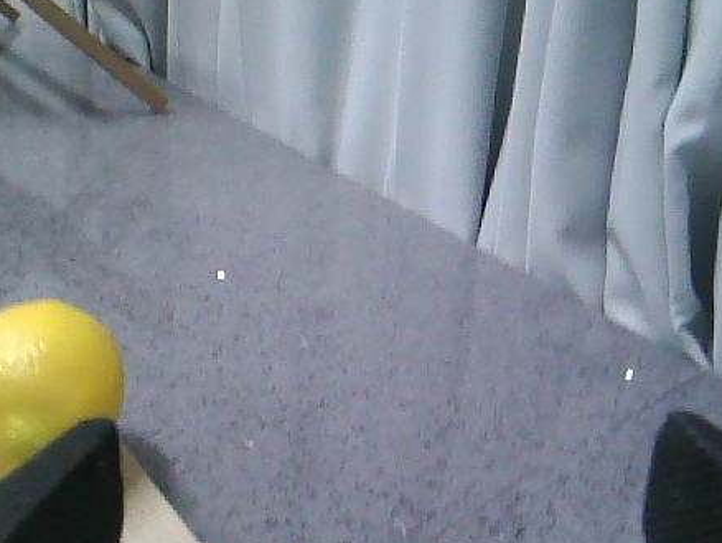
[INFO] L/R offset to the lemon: Left 12.8cm
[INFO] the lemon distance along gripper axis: 16.1cm
